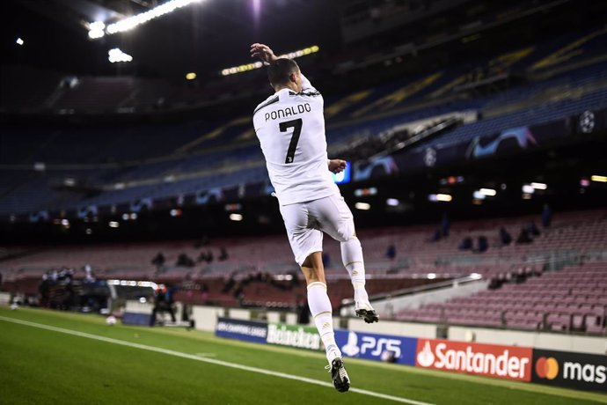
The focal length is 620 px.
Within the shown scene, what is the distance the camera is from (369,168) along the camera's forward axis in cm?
2738

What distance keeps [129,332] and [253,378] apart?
10946mm

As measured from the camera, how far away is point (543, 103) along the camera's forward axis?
2800cm

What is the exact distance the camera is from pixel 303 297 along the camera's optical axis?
1032 inches

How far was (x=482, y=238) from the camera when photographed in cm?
2462

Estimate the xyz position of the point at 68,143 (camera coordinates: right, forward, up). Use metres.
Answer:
(-21.56, 56.69, 5.36)

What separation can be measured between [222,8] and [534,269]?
2215 centimetres

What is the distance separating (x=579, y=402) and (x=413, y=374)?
3836mm

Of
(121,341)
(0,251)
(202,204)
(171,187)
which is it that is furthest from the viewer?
(0,251)

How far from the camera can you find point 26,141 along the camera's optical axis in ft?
185

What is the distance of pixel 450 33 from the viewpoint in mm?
37625

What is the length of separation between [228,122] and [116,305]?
23472mm

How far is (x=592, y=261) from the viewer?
63.5ft

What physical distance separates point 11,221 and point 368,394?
148ft

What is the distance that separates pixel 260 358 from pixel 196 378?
4412mm

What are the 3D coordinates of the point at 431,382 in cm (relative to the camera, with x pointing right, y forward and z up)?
(236, 1139, -331)

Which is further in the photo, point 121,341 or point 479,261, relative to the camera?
point 479,261

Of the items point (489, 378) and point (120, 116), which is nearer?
point (489, 378)

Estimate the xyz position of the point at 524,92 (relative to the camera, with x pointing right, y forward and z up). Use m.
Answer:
(10.98, 30.69, 5.43)

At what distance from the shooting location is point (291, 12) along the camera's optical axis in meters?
39.2

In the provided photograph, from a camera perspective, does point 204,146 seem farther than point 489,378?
Yes

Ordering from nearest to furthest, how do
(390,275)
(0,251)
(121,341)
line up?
1. (121,341)
2. (390,275)
3. (0,251)

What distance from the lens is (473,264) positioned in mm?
23344
